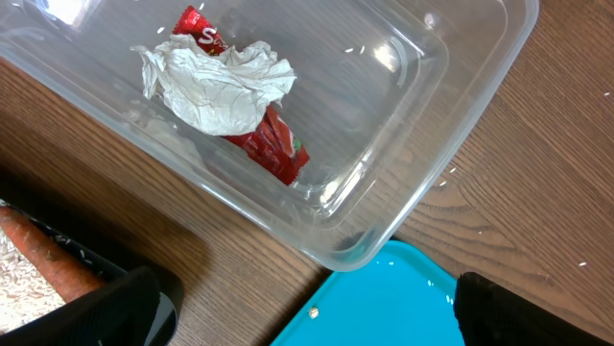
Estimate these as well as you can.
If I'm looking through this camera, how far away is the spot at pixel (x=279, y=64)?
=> 20.4cm.
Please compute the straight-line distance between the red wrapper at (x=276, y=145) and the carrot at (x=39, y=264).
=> 19.5cm.
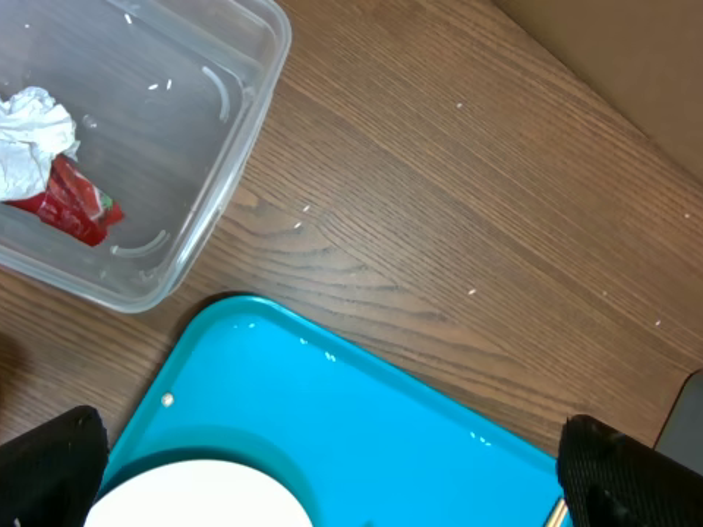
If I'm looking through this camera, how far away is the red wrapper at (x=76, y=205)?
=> 29.2cm.
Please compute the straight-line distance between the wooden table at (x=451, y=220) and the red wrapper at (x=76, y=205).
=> 28.3cm.
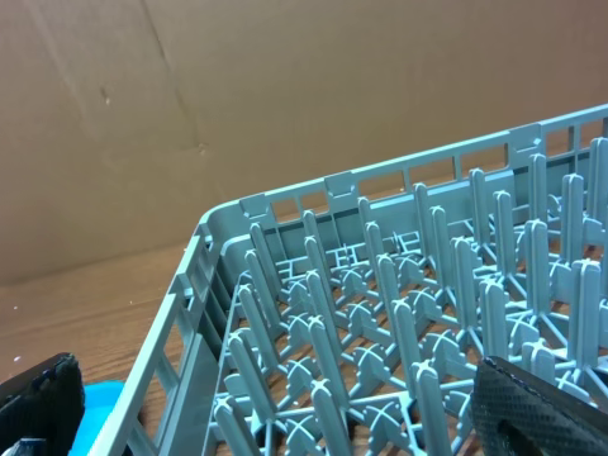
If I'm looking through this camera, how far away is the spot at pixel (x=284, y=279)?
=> 48.1cm.
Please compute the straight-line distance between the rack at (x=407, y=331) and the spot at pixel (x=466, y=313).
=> 9.0cm.
